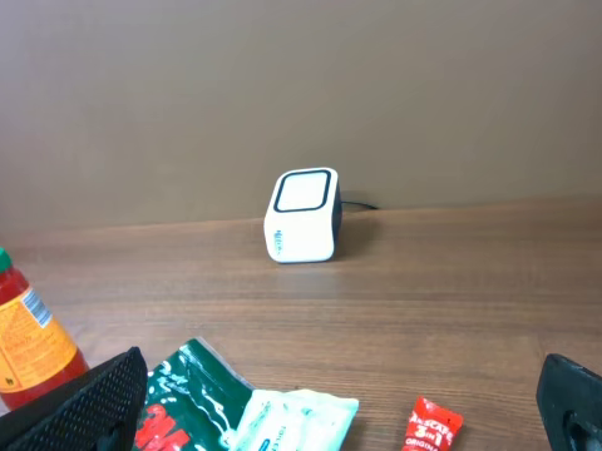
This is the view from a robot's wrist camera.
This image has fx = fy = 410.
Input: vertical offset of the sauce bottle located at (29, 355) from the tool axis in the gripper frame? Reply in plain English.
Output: The TCP, moving up or down in the gripper's frame to center on the sauce bottle located at (29, 355), needs to go 6.0 in down.
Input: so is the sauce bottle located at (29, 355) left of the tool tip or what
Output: yes
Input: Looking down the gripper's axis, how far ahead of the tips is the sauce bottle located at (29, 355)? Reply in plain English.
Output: In the gripper's forward direction, the gap from the tips to the sauce bottle located at (29, 355) measures 6.7 in.
